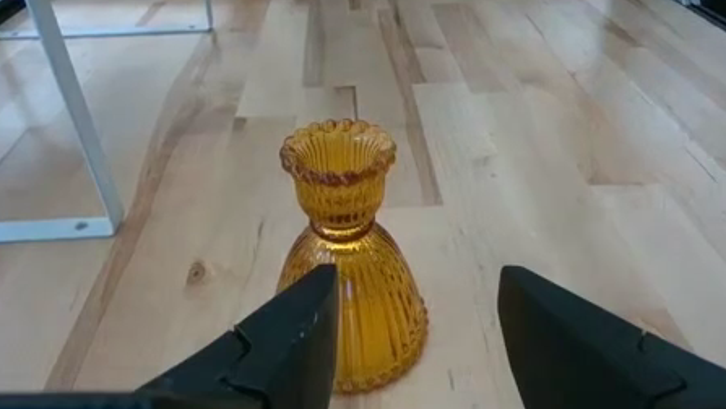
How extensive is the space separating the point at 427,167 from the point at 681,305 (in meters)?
0.15

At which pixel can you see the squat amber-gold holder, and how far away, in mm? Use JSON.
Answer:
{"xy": [351, 258], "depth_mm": 185}

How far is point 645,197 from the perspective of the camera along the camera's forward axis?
29.8 centimetres

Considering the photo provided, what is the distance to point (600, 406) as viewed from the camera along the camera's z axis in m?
0.07

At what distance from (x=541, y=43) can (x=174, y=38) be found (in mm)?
352

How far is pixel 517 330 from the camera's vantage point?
95 mm

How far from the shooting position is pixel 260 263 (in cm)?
26.2

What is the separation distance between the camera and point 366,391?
204 mm

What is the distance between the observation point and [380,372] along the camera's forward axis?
0.662ft

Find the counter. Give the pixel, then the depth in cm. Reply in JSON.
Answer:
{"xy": [629, 142], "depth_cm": 34.6}

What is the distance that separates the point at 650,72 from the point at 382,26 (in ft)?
0.82

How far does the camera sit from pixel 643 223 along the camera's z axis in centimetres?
28.0

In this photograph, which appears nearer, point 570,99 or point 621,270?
point 621,270

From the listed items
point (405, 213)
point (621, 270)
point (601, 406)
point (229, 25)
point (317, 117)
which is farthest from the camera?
point (229, 25)

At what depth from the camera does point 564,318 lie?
0.08 metres

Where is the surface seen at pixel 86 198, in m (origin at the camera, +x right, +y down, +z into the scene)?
(-0.161, -0.003, 0.307)

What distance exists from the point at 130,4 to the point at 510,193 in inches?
19.90

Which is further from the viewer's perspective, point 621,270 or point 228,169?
point 228,169

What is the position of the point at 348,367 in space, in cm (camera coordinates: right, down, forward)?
(-0.5, 6.1, 19.9)
